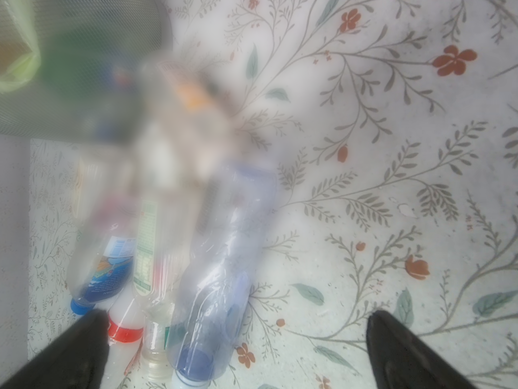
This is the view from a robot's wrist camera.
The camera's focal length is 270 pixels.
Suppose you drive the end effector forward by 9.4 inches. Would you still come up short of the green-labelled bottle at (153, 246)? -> No.
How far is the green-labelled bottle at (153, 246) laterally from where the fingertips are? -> 2.8 inches left.
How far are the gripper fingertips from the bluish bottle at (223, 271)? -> Roughly 4.0 inches.
